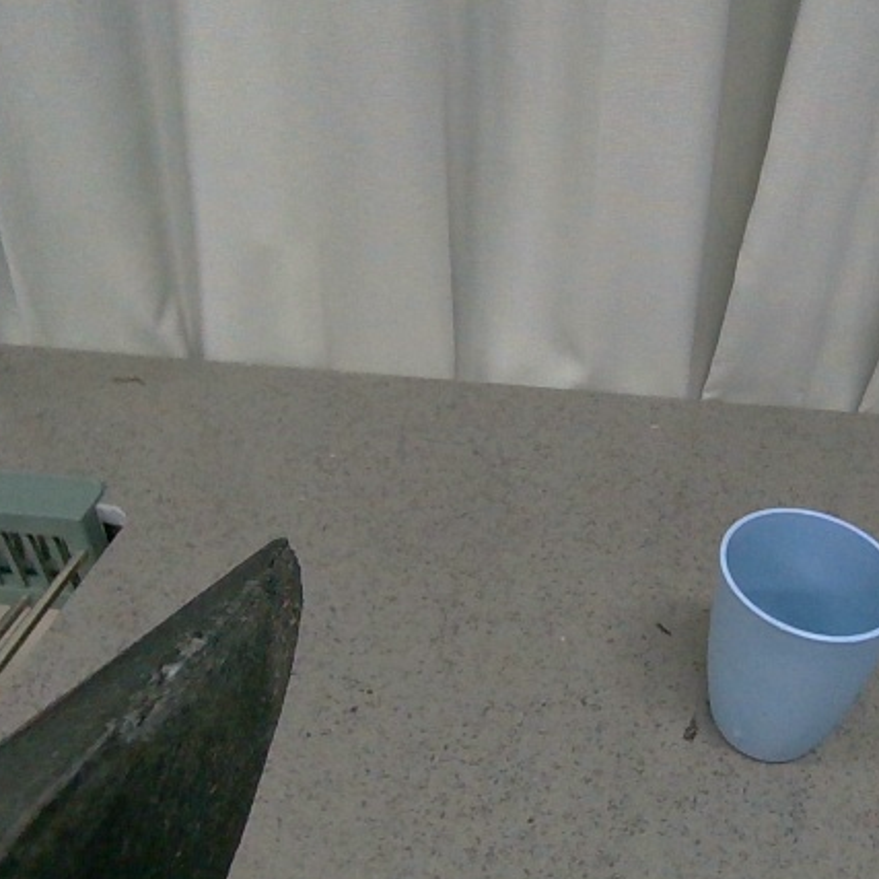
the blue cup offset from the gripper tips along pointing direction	0.223 m
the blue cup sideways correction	0.112 m right
